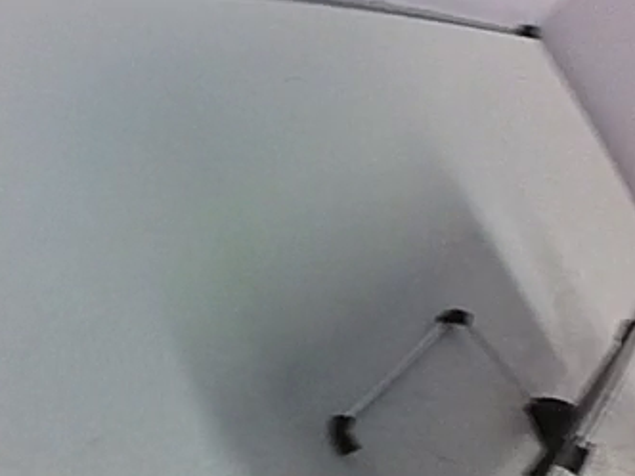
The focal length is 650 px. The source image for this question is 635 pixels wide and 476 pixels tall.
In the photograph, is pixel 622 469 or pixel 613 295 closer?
pixel 622 469

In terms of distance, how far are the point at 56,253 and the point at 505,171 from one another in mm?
448

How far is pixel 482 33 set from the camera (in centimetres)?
77.4

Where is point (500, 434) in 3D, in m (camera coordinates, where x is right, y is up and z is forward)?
(0.140, -0.147, 0.465)

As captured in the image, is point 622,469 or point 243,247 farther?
point 622,469

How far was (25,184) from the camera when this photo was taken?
0.37 metres

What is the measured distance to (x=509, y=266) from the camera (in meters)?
0.57

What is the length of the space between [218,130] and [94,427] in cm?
23.7

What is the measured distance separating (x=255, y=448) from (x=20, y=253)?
0.18 meters

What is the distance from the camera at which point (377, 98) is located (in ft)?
1.93

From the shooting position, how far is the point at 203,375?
0.37m

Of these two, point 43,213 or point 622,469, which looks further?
point 622,469

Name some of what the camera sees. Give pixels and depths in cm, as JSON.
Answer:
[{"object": "whiteboard", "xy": [217, 220], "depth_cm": 42.9}]

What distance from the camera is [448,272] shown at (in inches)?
20.49

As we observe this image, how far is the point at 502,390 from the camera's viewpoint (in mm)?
488

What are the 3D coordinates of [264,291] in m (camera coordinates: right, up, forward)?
(-0.034, -0.035, 0.420)

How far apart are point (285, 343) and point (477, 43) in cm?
50.5

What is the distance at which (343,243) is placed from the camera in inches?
18.72
